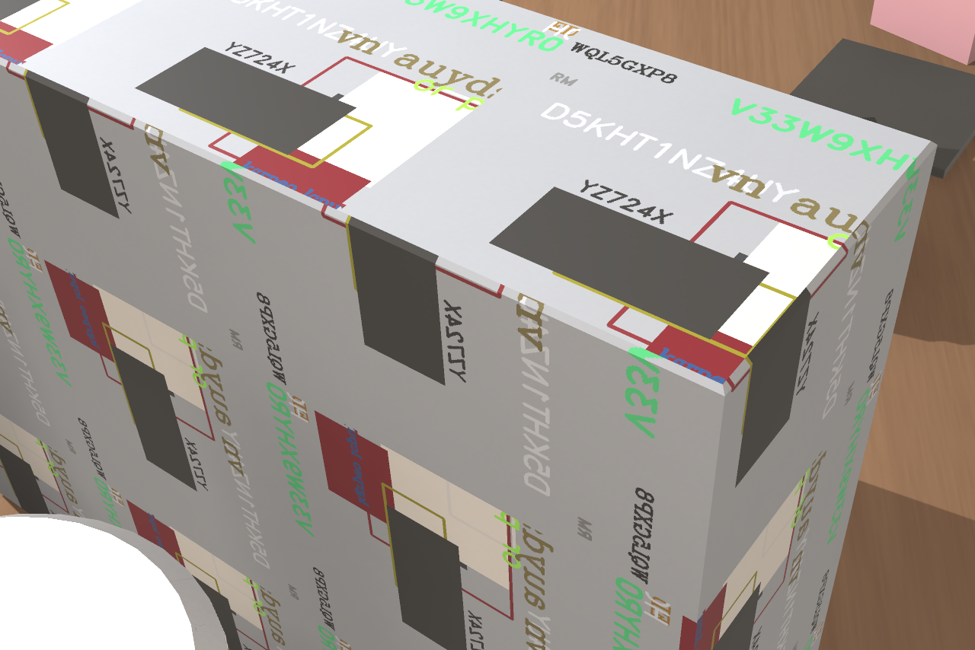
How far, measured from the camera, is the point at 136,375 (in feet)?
0.81

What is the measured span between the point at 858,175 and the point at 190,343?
0.380ft

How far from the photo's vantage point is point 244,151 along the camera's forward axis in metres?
0.19

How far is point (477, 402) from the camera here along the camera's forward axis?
0.589ft

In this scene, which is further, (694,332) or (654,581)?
(654,581)

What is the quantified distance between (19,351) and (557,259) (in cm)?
15.8

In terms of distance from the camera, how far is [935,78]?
0.48m

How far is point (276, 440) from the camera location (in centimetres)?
22.5

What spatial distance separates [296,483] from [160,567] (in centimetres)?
4.3

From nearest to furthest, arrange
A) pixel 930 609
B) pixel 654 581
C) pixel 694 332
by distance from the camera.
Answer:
1. pixel 694 332
2. pixel 654 581
3. pixel 930 609

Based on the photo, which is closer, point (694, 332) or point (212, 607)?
point (694, 332)

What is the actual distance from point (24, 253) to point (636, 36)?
1.068ft

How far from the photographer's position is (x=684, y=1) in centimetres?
53.7

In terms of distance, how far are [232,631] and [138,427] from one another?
6.2 cm

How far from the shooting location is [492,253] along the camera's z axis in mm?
167

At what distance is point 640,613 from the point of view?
7.26 inches

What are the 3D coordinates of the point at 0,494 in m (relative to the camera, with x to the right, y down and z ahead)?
(-0.132, 0.046, 0.347)

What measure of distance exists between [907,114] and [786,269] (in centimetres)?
32.7

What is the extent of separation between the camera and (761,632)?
0.21m

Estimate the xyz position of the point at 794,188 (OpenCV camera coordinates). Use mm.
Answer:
(42, -19, 175)

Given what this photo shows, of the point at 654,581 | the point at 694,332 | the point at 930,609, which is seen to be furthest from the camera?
the point at 930,609

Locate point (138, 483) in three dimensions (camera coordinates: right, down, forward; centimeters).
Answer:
(-7.6, 3.4, 27.9)

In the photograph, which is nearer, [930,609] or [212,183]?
[212,183]
